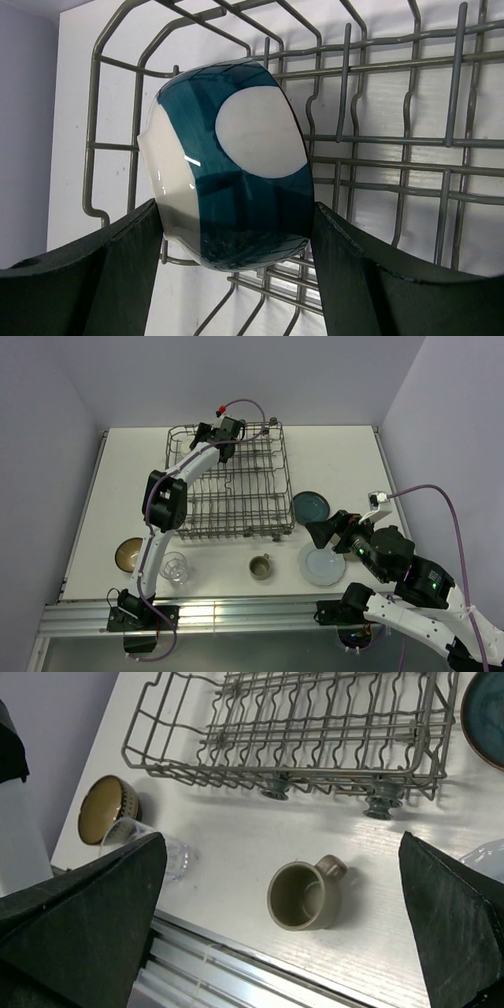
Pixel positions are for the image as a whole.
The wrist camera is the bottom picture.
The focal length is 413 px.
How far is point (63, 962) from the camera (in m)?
0.086
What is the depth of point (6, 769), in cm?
37.2
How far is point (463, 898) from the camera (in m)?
0.092
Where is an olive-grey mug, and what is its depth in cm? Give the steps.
Pixel: (304, 895)
Endpoints: (267, 893), (340, 893)
Size in the image = 340 - 267 = 73 px
Actual size ~ 7.4 cm
Distance from the camera = focal length * actual size / size in the image = 413 * 7.4 / 73 = 41.9 cm
